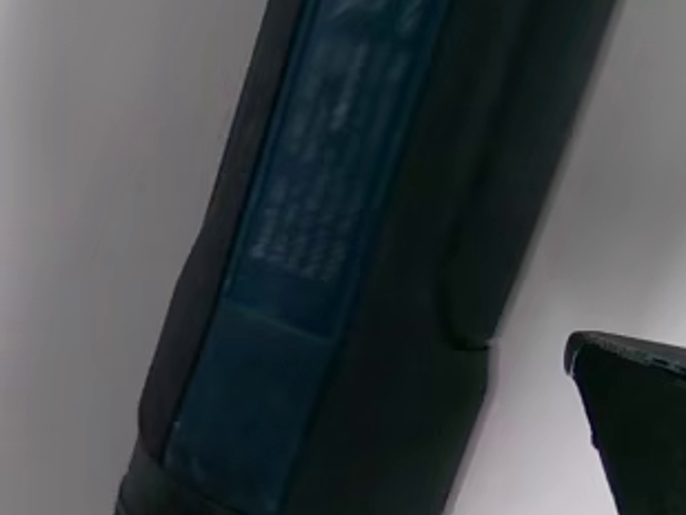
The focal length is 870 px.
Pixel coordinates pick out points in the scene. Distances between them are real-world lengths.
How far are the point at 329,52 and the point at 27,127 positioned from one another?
0.06m

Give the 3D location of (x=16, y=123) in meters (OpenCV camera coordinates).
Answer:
(-0.046, -0.019, 0.119)

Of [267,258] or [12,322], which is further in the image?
[12,322]

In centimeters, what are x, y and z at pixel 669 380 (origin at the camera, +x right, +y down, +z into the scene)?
(3.0, 1.2, 8.6)

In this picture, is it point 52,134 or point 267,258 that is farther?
point 52,134

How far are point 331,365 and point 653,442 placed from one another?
1.26 inches

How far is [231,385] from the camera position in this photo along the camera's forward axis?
88 mm

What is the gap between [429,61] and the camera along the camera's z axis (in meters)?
0.08

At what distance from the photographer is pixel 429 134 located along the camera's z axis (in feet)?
0.26

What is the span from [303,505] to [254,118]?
0.127ft

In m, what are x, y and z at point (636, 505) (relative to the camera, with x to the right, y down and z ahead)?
(0.030, 0.025, 0.092)

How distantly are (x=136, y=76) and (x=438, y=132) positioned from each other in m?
0.05

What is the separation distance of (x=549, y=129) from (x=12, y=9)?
7.6 cm

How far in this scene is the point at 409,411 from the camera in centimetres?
8.7

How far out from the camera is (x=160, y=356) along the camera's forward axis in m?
0.10

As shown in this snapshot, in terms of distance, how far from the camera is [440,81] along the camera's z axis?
0.259 ft

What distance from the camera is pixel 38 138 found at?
0.391ft

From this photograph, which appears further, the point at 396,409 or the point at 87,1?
the point at 87,1

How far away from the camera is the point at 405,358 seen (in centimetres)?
8.5

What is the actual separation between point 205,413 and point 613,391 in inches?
1.68

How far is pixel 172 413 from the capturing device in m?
0.09
